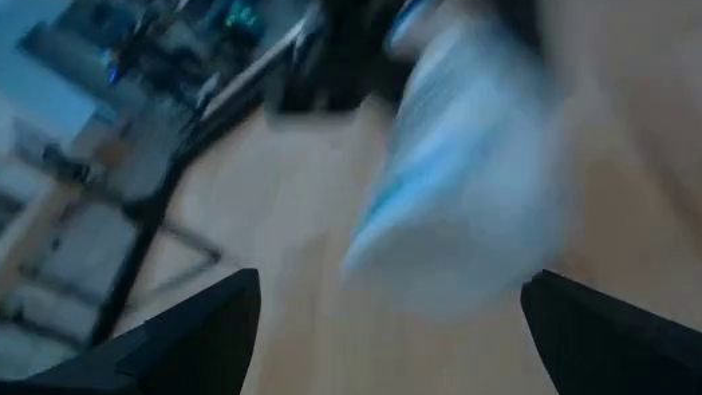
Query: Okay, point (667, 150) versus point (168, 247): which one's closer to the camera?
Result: point (667, 150)
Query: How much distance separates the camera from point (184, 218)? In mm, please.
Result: 556
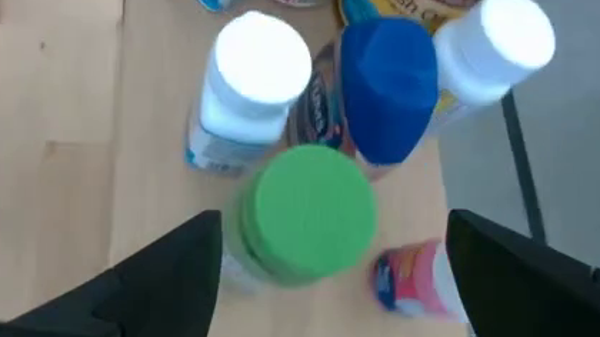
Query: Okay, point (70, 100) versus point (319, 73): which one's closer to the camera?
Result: point (319, 73)
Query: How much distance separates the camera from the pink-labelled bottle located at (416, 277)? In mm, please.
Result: 211
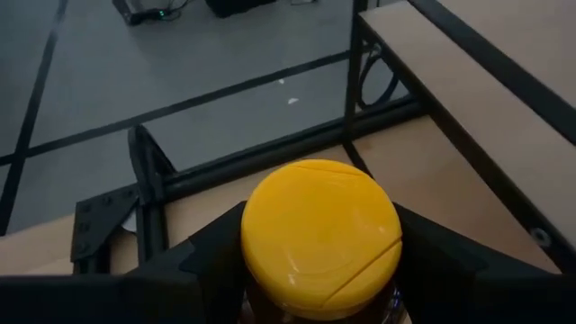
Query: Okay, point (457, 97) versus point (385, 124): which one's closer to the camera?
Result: point (457, 97)
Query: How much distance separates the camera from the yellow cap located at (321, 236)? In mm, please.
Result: 78
